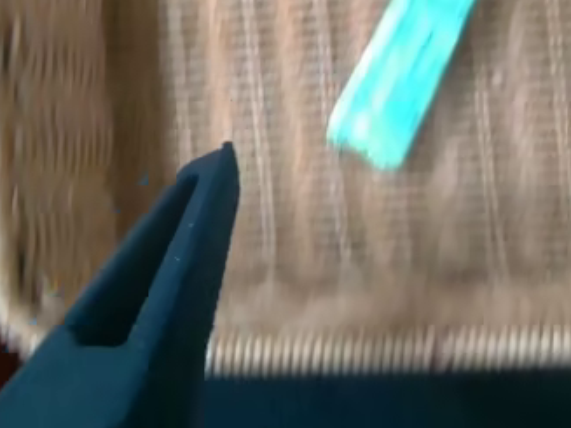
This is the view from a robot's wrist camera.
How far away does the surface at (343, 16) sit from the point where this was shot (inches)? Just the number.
8.6
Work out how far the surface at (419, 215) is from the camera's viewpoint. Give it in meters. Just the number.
0.216
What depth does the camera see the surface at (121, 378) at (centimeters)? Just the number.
7.7
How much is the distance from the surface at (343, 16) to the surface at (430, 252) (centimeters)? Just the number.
9.8
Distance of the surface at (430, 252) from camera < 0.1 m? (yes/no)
No
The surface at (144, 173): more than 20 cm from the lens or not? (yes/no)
Yes
